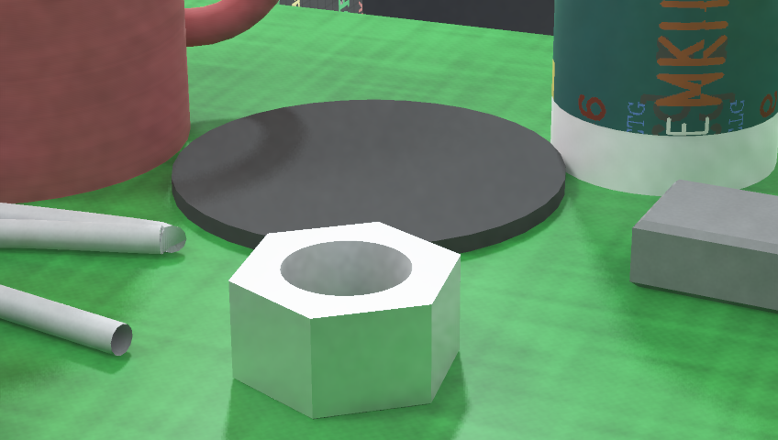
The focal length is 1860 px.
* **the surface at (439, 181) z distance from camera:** 42.9 cm.
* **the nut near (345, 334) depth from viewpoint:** 33.0 cm.
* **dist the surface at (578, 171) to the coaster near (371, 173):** 4.9 cm.
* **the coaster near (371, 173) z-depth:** 43.4 cm.
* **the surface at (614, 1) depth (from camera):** 41.7 cm.
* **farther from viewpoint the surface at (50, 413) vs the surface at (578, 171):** The surface at (578, 171).
